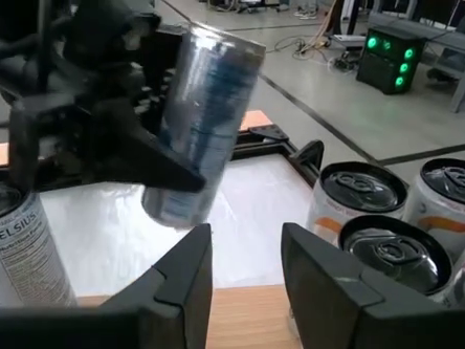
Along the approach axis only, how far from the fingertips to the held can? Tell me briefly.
Approx. 114 mm.
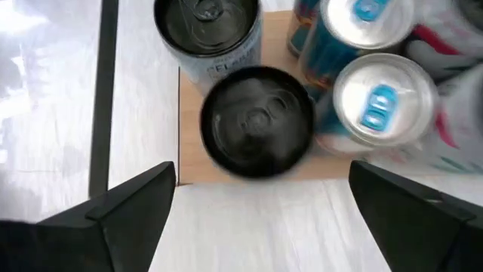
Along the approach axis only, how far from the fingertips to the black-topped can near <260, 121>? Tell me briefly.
Approx. 15 mm.
